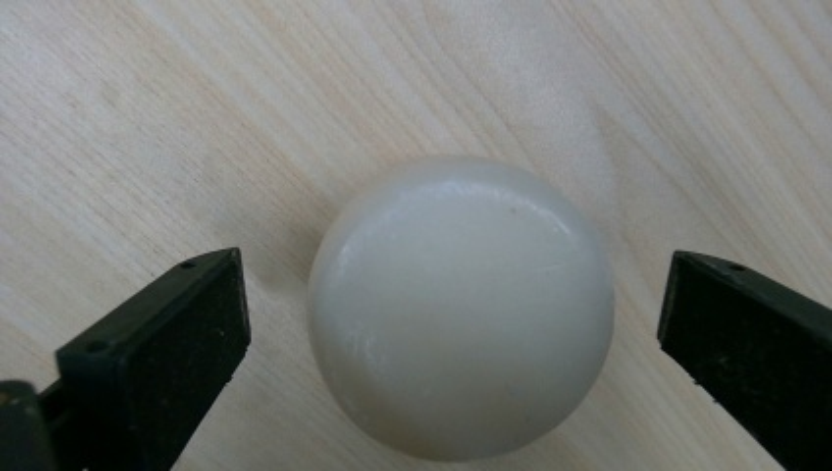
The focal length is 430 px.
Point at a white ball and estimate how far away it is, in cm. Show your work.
Pixel: (460, 283)
Edge pixels: (311, 310), (611, 310)
Span in pixels = 611 − 311 = 300 px
Physical span ≈ 6.4 cm
Distance = focal length × physical span / span in pixels = 430 × 6.4 / 300 = 9.2 cm
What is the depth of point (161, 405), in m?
0.062
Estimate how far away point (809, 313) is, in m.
0.063
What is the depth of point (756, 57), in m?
0.118
